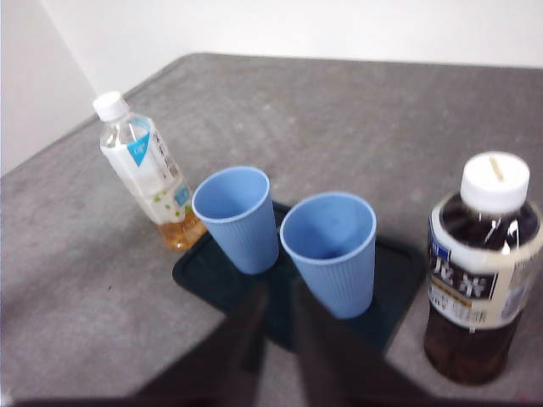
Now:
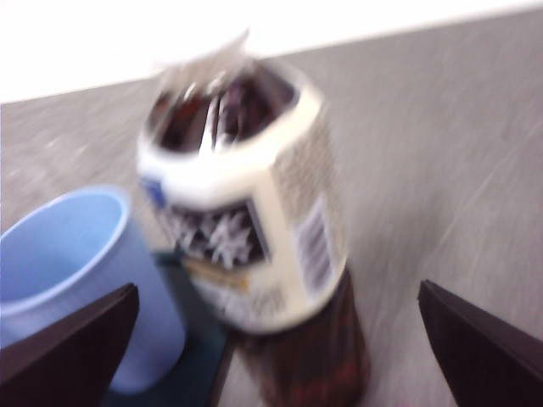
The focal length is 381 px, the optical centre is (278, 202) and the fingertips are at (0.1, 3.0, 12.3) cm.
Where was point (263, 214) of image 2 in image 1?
[499, 282]
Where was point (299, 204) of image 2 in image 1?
[520, 281]
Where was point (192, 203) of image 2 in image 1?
[465, 268]
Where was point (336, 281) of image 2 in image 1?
[516, 315]
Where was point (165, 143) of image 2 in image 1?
[457, 235]
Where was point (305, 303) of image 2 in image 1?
[496, 322]
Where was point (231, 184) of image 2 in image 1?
[490, 267]
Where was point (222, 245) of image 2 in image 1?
[470, 287]
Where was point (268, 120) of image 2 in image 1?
[520, 242]
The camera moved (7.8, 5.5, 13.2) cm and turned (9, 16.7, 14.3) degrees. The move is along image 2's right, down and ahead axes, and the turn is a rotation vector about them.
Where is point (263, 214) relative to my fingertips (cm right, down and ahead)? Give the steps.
Match in image 1: (499, 282)
Lens distortion: small
Corrected for the turn = (499, 282) rotated by (-9, -16.7, -14.3) degrees = (393, 293)
Disparity in x = 393 − 263 = 130 px
Pixels from centre = 393 − 278 = 115 px
Depth = (focal length × move right − pixels from centre × move ahead) / disparity = (381 × 7.8 − 115 × 13.2) / 130 = (2971.8 − 1518) / 130 = 1453.8 / 130 = 11.2 cm
Right of the camera = (x − centre x) × depth / focal length = (263 − 278) × 11.2 / 381 = -0.4 cm
Down from the camera = (y − centre y) × depth / focal length = (214 − 202) × 11.2 / 381 = 0.4 cm
From the fingertips = (right, down, depth) − fingertips = (-0.4, 0.4, 11.2) − (0.1, 3.0, 12.3) = (-0.5, -2.6, -1.1) cm
Would closing now pinch that exact spot? no
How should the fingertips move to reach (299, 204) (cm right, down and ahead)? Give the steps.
Match in image 1: (520, 281)
Lens distortion: small
Corrected for the turn = (520, 281) rotated by (-9, -16.7, -14.3) degrees = (408, 287)
Disparity in x = 408 − 299 = 109 px
Pixels from centre = 408 − 278 = 130 px
Depth = (focal length × move right − pixels from centre × move ahead) / disparity = (381 × 7.8 − 130 × 13.2) / 109 = (2971.8 − 1716) / 109 = 1255.8 / 109 = 11.5 cm
Right of the camera = (x − centre x) × depth / focal length = (299 − 278) × 11.5 / 381 = 0.6 cm
Down from the camera = (y − centre y) × depth / focal length = (204 − 202) × 11.5 / 381 = 0.1 cm
From the fingertips = (right, down, depth) − fingertips = (0.6, 0.1, 11.5) − (0.1, 3.0, 12.3) = (0.5, -2.9, -0.8) cm
Would closing now pinch that exact spot? no
